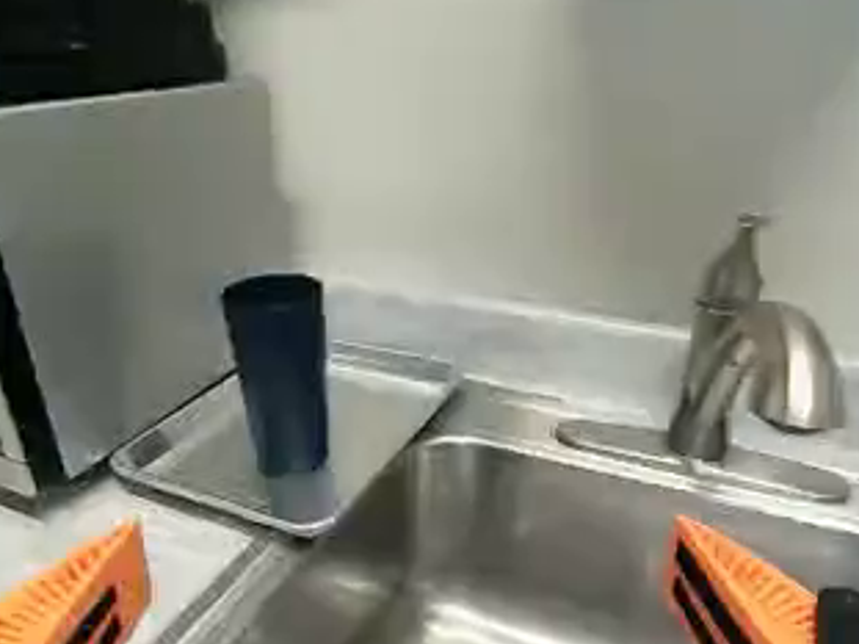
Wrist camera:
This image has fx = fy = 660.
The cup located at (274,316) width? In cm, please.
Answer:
7.2 cm
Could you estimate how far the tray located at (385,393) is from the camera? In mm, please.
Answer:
733 mm
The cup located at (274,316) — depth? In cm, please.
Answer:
52.3 cm
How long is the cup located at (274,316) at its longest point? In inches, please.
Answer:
7.1 in
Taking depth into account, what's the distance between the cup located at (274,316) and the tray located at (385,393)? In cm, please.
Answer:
23.5 cm
